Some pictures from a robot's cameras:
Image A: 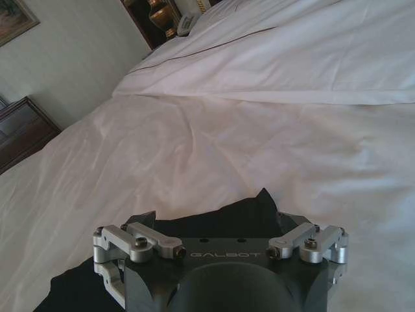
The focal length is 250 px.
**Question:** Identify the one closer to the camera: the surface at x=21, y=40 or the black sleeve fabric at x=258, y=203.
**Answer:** The black sleeve fabric at x=258, y=203

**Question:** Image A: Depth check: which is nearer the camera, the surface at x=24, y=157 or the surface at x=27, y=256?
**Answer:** The surface at x=27, y=256

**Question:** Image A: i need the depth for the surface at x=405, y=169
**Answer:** 0.26 metres

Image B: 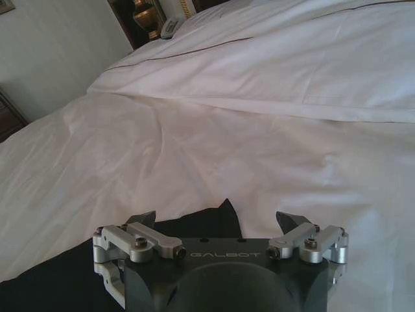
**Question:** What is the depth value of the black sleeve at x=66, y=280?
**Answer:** 0.32 metres

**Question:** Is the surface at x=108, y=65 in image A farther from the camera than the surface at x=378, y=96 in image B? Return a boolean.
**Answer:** True

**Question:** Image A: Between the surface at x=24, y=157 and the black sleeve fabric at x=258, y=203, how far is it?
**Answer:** 2.94 metres

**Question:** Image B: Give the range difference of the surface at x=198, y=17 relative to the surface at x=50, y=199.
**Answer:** 1.10 metres

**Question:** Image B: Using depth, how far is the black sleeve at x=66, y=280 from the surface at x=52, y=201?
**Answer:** 0.23 metres

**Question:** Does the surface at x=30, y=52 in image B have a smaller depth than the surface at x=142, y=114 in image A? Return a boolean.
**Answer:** False

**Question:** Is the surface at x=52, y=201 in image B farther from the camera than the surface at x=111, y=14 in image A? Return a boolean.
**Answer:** False

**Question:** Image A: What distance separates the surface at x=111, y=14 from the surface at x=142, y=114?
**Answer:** 2.91 metres

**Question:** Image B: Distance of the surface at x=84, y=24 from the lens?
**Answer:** 2.96 metres

